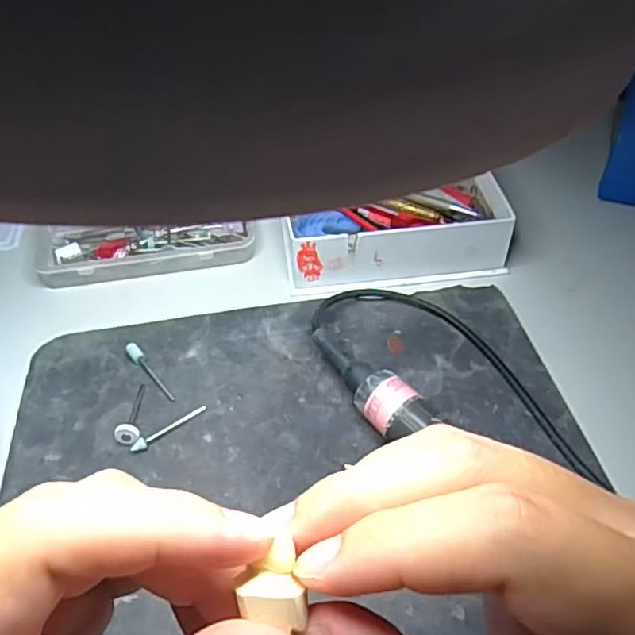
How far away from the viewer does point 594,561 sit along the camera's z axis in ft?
0.356

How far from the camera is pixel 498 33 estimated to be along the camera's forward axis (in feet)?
2.249

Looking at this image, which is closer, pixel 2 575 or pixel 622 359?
pixel 2 575

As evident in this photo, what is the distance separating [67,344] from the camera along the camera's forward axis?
36.9 cm

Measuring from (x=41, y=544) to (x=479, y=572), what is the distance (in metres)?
0.080

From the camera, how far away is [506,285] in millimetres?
419

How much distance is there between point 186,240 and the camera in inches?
17.13

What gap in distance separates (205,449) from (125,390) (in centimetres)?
6.4

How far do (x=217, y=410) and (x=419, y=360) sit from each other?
4.75 inches

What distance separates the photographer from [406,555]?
4.54 inches

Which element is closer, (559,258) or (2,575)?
(2,575)

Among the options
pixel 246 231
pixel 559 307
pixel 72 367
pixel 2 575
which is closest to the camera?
pixel 2 575

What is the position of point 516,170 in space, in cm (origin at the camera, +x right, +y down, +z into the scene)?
(16.7, -12.4, 50.5)

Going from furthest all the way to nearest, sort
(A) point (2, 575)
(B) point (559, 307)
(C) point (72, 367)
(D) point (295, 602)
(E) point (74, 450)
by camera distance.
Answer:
(B) point (559, 307)
(C) point (72, 367)
(E) point (74, 450)
(D) point (295, 602)
(A) point (2, 575)

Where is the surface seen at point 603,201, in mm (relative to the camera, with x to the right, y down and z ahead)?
(219, -89, 460)

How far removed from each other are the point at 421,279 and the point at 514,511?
30.3 centimetres

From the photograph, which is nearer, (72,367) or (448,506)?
(448,506)

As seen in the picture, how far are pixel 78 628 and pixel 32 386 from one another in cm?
22.4

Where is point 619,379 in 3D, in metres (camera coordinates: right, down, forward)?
(0.179, 0.037, 0.355)

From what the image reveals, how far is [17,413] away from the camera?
332 mm

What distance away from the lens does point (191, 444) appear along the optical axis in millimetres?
317

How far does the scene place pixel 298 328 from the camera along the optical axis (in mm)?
374

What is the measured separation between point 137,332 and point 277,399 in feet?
0.341
